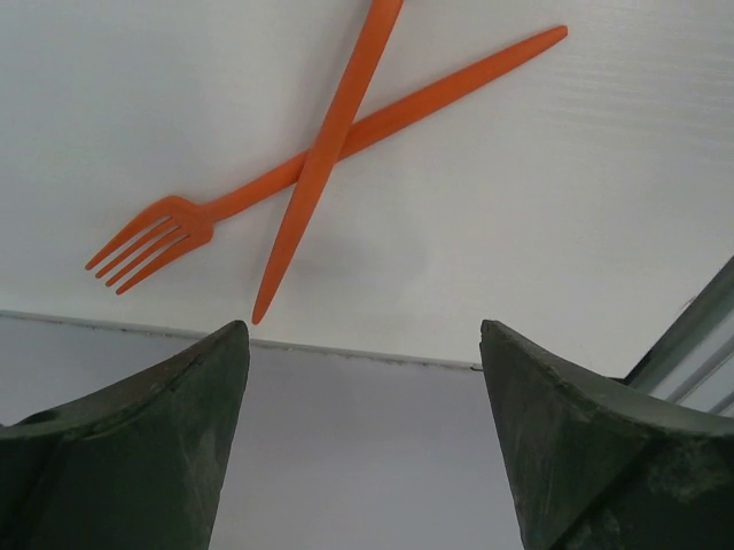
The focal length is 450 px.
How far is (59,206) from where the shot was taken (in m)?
0.170

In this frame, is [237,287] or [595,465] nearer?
[595,465]

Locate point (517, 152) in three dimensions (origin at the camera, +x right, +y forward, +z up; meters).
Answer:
(0.050, 0.150, 0.042)

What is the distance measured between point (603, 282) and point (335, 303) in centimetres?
11.6

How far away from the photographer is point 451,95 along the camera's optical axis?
0.134 meters

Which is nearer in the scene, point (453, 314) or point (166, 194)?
point (166, 194)

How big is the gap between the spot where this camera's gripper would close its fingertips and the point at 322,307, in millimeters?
58

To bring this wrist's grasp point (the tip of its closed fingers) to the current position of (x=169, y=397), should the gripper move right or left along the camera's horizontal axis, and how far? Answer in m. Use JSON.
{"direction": "left", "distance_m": 0.038}

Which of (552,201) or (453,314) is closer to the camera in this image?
(552,201)

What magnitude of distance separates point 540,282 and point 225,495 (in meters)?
0.185

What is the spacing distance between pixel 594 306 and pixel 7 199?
0.245m

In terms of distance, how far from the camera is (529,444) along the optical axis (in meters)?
0.104

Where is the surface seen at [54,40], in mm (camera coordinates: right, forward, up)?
(-93, 130, 69)

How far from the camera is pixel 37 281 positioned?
0.648ft

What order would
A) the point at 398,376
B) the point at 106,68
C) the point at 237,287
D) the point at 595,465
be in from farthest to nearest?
the point at 398,376 → the point at 237,287 → the point at 106,68 → the point at 595,465

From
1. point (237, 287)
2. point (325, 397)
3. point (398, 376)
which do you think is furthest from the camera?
point (398, 376)

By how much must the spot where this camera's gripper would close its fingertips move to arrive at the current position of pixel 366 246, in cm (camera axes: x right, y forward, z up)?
(0.1, 3.0, 3.0)

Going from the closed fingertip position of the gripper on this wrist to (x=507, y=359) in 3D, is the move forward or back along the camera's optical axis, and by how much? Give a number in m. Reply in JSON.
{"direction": "back", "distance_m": 0.029}

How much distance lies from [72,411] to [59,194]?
0.125 m

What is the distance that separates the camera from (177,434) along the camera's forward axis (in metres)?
0.092

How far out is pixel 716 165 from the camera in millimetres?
151

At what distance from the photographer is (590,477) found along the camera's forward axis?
7.5 cm

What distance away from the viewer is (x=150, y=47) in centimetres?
13.0

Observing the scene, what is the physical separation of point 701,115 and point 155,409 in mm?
173

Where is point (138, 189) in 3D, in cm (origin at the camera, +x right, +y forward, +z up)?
(-8.6, 16.3, 3.2)

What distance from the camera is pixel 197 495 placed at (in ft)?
0.335
